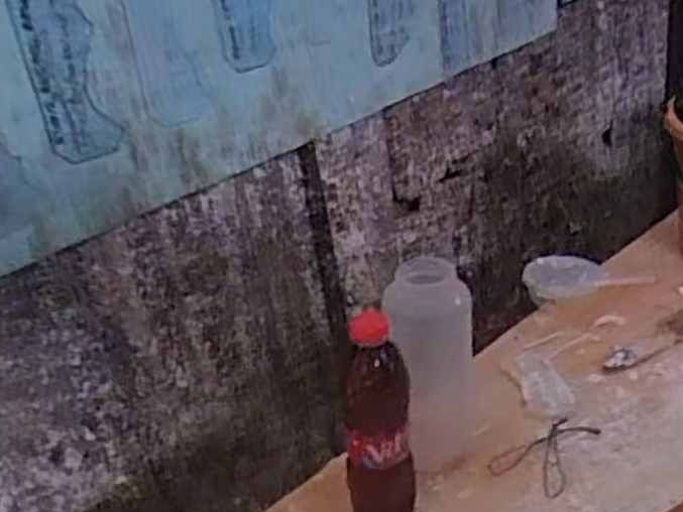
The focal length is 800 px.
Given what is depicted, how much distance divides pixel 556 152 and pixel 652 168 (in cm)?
38.4

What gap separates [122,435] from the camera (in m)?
1.230

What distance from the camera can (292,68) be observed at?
1.230 meters

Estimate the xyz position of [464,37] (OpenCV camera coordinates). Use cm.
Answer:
(21.8, -37.5, 146.2)

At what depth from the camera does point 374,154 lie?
1393mm

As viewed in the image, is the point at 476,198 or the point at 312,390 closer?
the point at 312,390

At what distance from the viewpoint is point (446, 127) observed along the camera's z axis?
1.543 m

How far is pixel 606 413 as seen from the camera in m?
0.848

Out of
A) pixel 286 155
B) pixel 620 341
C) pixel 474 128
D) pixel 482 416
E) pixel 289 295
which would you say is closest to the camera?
pixel 482 416

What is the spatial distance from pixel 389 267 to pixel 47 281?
0.618 m

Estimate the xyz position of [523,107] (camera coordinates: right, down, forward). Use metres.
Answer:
(0.381, -0.303, 1.716)

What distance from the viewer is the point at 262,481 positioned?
4.539 ft

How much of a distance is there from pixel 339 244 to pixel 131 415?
0.454m

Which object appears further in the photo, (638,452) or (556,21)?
(556,21)

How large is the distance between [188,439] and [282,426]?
7.00 inches

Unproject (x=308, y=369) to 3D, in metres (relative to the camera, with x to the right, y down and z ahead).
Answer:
(-0.059, 0.207, 1.431)

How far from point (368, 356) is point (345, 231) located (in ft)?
2.484

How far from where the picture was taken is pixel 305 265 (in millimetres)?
1389

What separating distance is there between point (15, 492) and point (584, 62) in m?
1.448

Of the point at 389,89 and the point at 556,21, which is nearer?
the point at 389,89

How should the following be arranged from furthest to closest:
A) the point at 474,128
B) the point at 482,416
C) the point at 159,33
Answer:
the point at 474,128, the point at 159,33, the point at 482,416

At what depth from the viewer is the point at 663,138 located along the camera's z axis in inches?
80.73

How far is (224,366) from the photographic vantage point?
1.346m
